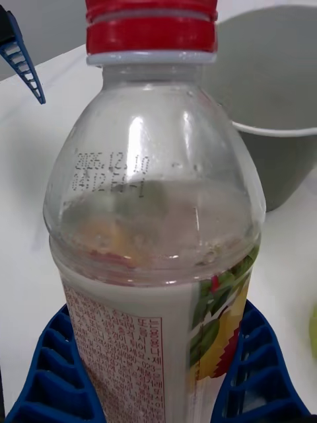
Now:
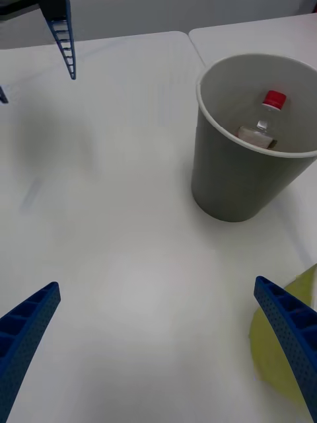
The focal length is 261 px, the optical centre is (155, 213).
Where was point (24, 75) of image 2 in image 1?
[10, 108]
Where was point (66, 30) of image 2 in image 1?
[18, 51]
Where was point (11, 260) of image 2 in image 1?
[33, 306]
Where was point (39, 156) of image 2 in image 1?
[40, 188]
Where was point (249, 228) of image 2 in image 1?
[282, 216]
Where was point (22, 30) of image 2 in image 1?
out of view
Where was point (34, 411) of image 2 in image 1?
out of view
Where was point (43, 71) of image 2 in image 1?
[28, 97]
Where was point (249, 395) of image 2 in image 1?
out of view
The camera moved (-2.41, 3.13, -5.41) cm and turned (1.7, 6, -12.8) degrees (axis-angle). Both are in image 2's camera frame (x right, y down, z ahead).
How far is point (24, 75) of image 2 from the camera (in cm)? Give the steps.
Match in image 1: (10, 108)
Lens distortion: small
With the camera's turn undone = (10, 108) rotated by (-1.7, -6, 12.8) degrees = (3, 77)
Disparity in x = 3 - 24 = -21 px
Pixels from centre = 3 - 155 = -152 px
Depth = (focal length × move right - pixels from centre × move ahead) / disparity = (261 × (-2.41) - (-152) × (-5.41)) / (-21) = (-629.01 - 822.32) / (-21) = -1451.33 / (-21) = 69.1 cm
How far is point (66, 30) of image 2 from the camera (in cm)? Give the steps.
Match in image 1: (18, 51)
Lens distortion: too large to triangulate
Estimated depth ≈ 34.3 cm
